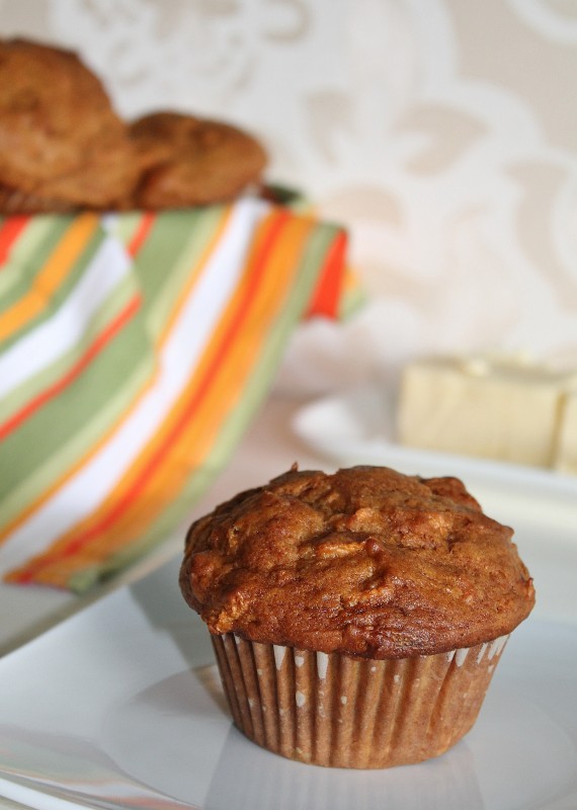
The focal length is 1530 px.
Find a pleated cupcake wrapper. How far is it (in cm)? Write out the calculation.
Location: (353, 702)
Endpoints: (228, 698), (481, 704)
Size in pixels = √((481 - 228)² + (704 - 698)²) = 253 px
Real size ≈ 5.8 cm
Depth = focal length · real size / size in pixels = 1530 · 5.8 / 253 = 35.1 cm
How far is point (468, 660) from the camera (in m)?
0.348
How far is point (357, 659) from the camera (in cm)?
34.0
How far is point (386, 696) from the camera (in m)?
0.348
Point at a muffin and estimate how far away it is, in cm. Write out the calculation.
Location: (356, 613)
Endpoints: (183, 591), (523, 619)
Size in pixels = √((523 - 183)² + (619 - 591)²) = 341 px
Real size ≈ 7.7 cm
Depth = focal length · real size / size in pixels = 1530 · 7.7 / 341 = 34.5 cm
